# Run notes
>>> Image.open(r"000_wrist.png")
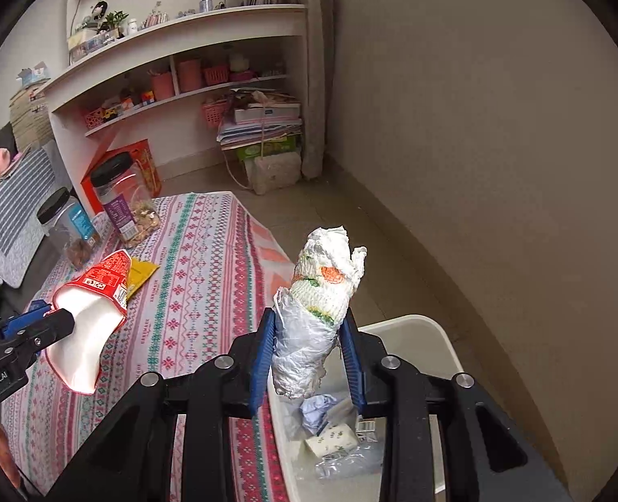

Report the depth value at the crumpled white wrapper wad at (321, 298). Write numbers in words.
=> ten centimetres
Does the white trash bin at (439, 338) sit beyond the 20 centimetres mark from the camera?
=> yes
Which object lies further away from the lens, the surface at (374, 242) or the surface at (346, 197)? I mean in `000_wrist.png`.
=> the surface at (346, 197)
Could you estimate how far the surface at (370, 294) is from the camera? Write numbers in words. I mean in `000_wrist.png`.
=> sixty-four centimetres
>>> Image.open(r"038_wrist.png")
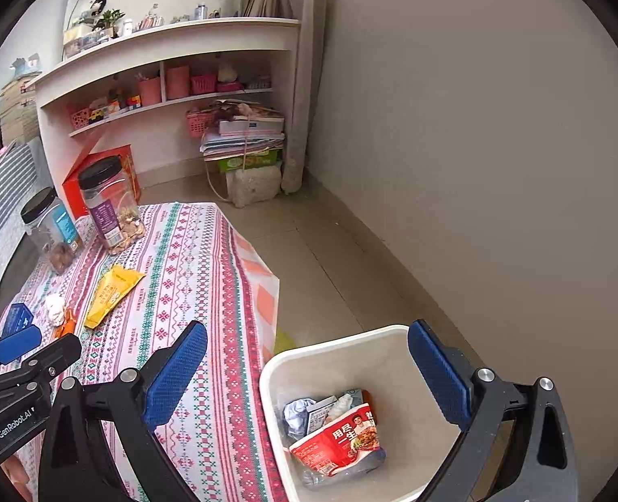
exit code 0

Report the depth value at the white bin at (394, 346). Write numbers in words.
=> thirty-three centimetres
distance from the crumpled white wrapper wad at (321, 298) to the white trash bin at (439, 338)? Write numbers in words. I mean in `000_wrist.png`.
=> twenty-five centimetres
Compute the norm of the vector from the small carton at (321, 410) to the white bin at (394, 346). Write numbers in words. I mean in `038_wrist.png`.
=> eighteen centimetres
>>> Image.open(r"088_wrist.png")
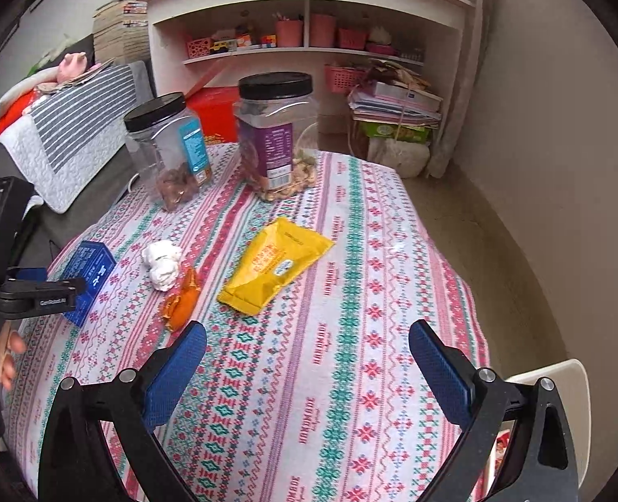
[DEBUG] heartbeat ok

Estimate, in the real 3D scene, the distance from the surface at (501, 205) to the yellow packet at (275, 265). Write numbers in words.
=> seventy-six centimetres
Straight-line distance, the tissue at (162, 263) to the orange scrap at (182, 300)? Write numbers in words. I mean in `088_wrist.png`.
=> five centimetres
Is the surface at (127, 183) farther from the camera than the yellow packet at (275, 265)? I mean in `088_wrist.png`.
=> yes
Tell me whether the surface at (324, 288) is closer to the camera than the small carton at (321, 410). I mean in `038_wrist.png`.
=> no
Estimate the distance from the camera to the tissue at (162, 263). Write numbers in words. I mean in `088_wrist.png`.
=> twenty-three centimetres
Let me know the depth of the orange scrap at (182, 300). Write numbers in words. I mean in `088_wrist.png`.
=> twenty-two centimetres
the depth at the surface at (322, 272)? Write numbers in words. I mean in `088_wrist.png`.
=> twenty-six centimetres
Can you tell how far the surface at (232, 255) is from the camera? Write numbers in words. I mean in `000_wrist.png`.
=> thirty-eight centimetres
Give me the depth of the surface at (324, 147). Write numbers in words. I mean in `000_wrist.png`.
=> one hundred three centimetres
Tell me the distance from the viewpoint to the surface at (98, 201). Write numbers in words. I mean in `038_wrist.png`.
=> thirty centimetres
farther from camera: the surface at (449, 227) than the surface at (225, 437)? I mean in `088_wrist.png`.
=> yes
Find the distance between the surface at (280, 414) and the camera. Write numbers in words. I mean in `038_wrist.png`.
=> thirty-eight centimetres
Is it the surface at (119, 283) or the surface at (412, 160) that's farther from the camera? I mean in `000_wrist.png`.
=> the surface at (412, 160)
